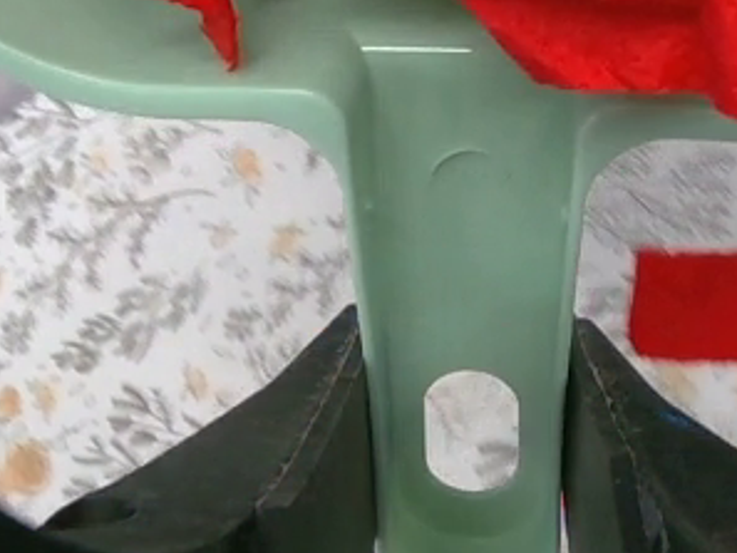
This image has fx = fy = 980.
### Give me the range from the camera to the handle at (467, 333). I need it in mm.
Close to 118 millimetres.

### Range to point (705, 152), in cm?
Maybe 41.0 centimetres.

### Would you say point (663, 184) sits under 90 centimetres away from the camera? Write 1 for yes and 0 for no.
1

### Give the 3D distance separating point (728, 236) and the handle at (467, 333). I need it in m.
I get 0.322 metres.

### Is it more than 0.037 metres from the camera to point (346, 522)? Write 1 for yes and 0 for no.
1

